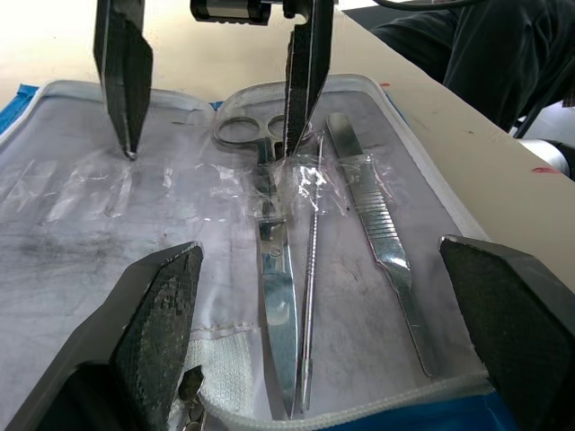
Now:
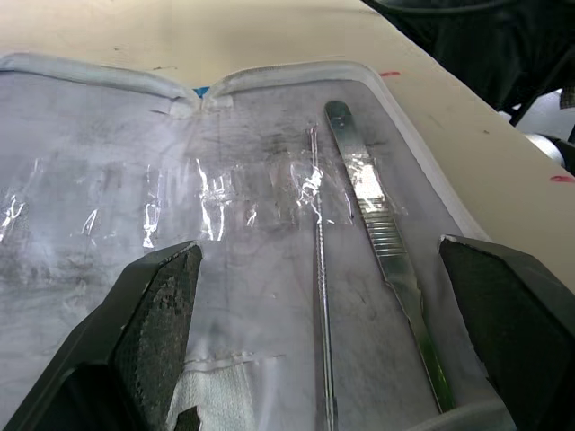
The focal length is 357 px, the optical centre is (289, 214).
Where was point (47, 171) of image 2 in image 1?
[78, 172]
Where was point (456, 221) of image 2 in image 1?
[449, 211]
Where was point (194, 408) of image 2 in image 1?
[199, 366]
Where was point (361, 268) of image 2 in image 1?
[355, 251]
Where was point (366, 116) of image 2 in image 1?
[366, 122]
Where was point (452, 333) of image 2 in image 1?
[438, 307]
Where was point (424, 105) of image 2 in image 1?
[424, 112]
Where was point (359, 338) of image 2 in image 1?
[350, 311]
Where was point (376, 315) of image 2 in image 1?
[367, 292]
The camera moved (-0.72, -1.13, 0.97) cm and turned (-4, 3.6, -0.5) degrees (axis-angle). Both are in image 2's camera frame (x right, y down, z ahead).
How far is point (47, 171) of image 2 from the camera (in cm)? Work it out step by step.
In image 1: (78, 172)
Lens distortion: small
Without the rotation = (78, 172) rotated by (4, -3.6, 0.5) degrees = (44, 142)
Shift in y = 142 − 171 = -29 px
Pixels from centre = 142 − 214 = -72 px
Depth = (focal length × move down − pixels from centre × move ahead) / shift = (357 × (-1.13) − (-72) × 0.97) / (-29) = (-403.41 − (-69.84)) / (-29) = -333.57 / (-29) = 11.5 cm
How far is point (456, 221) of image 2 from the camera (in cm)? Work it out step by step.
In image 1: (449, 211)
Lens distortion: small
Without the rotation = (449, 211) rotated by (4, -3.6, 0.5) degrees = (423, 188)
Shift in x = 423 − 456 = -33 px
Pixels from centre = 423 − 289 = 134 px
Depth = (focal length × move right − pixels from centre × move ahead) / shift = (357 × (-0.72) − 134 × 0.97) / (-33) = (-257.04 − 129.98) / (-33) = -387.02 / (-33) = 11.7 cm
